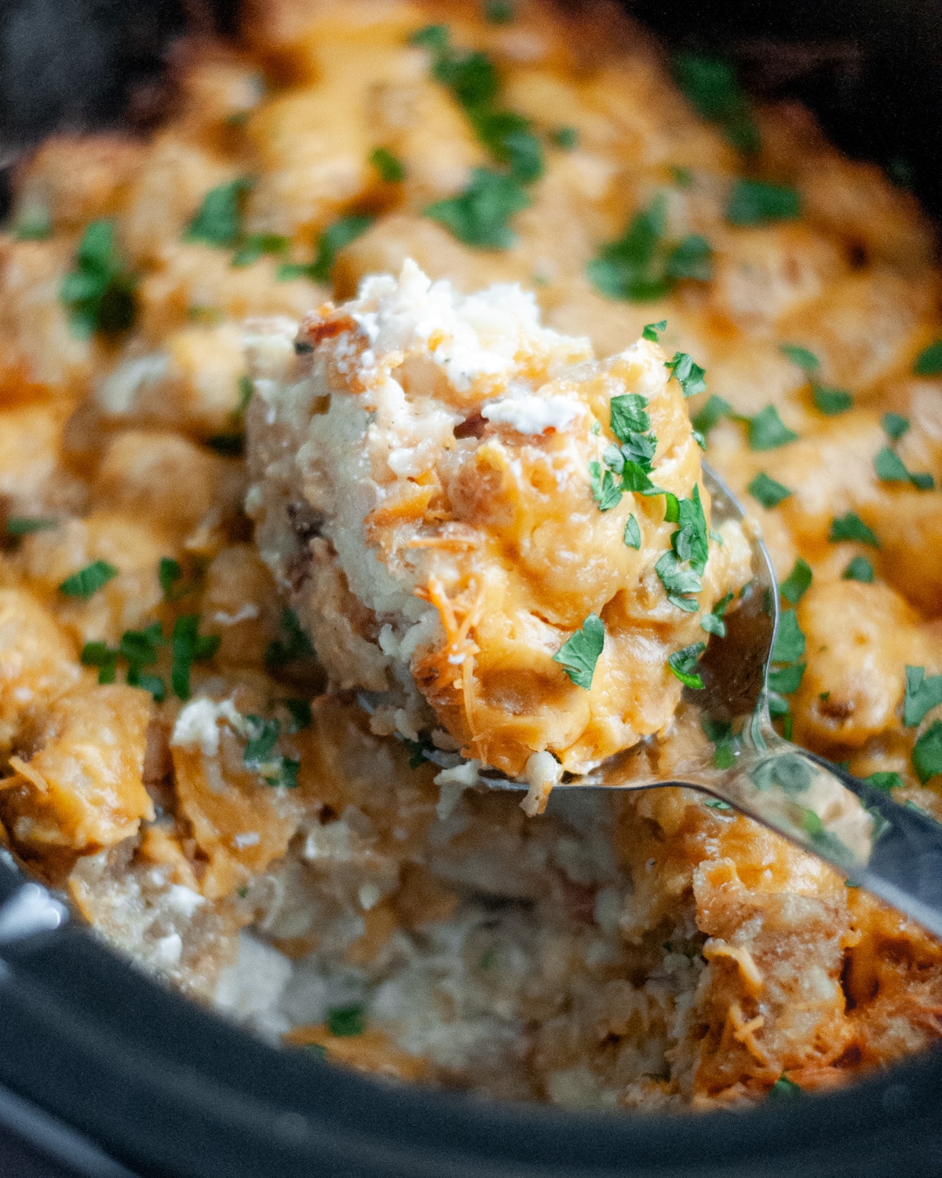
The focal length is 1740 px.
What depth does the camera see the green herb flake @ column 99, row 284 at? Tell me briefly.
The green herb flake @ column 99, row 284 has a depth from the camera of 346 mm.
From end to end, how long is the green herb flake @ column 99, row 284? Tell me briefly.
The actual length of the green herb flake @ column 99, row 284 is close to 22 mm.
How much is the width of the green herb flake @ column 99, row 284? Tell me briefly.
To fit around the green herb flake @ column 99, row 284, the fingers should spread 15 mm.
